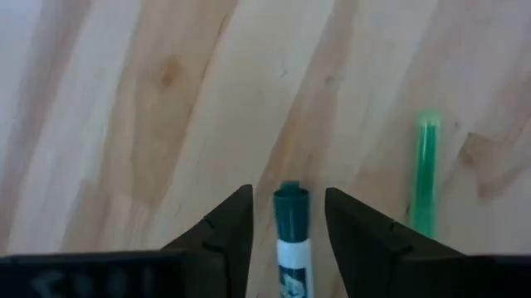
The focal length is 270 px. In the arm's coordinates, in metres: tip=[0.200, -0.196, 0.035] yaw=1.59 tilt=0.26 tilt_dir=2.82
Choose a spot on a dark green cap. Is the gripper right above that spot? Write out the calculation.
Dark green cap: pixel (289, 240)
Spot straight below the gripper: (286, 188)
Offset right in the picture ≈ 0.002 m
Offset up in the picture ≈ -0.023 m
Picture right, in the arm's axes = (cos(yaw), sin(yaw)) = (cos(1.59), sin(1.59)) = (-0.019, 1.000)
Picture up, in the arm's axes = (-sin(yaw), cos(yaw)) = (-1.000, -0.019)
Move = offset right × picture right + offset up × picture up = 0.002 × (-0.019, 1.000) + (-0.023) × (-1.000, -0.019) = (0.023, 0.002) m
New position = tip + move = (0.200, -0.196) + (0.023, 0.002) = (0.223, -0.194) m
Distance to move = √(0.023² + 0.002²) = 0.023 m
Lined up (within 0.02 m)? 0.023 ≥ 0.02, so no
